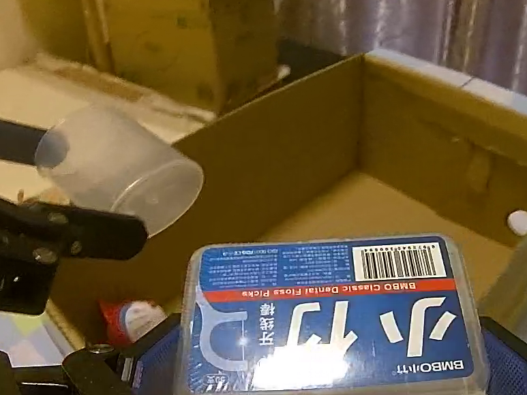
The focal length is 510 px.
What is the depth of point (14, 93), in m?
1.22
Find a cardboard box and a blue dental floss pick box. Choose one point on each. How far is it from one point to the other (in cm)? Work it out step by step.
Cardboard box: at (190, 14), depth ≈ 107.4 cm
Blue dental floss pick box: at (304, 337), depth ≈ 11.6 cm
Difference across the image ≈ 55.5 cm
Depth difference = 107.4 - 11.6 = 95.8 cm
Distance = √(difference across the image² + depth difference²) = √(55.5² + 95.8²) = 110.7 cm
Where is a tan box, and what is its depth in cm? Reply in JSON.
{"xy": [368, 146], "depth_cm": 48.9}
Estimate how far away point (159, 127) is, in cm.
107.8
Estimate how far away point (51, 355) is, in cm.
32.6
